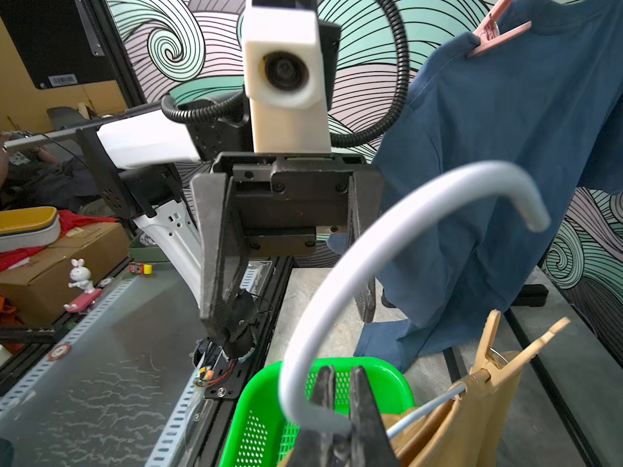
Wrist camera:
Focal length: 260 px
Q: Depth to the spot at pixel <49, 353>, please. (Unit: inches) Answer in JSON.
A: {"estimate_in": 27.2}
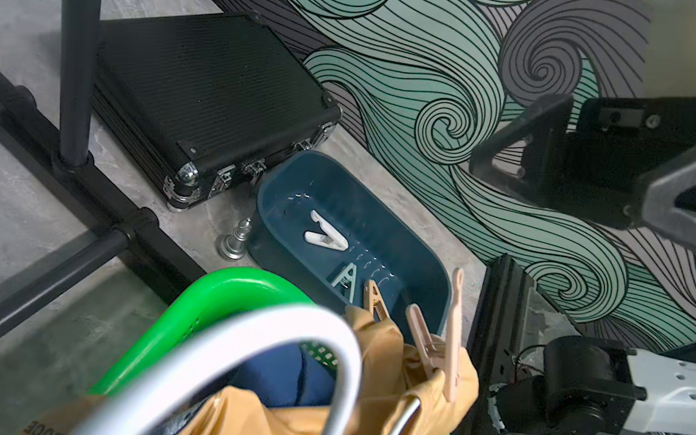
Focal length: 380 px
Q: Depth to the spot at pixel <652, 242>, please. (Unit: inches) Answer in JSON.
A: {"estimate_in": 25.6}
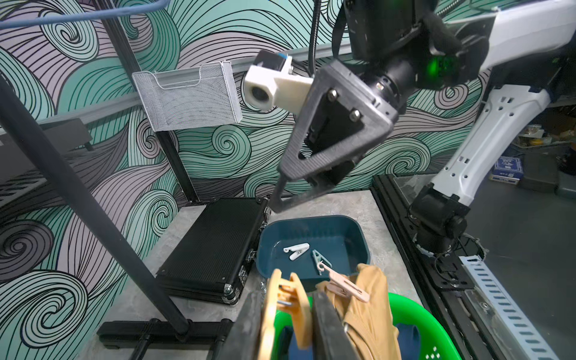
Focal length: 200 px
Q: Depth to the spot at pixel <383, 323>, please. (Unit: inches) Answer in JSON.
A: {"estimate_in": 10.4}
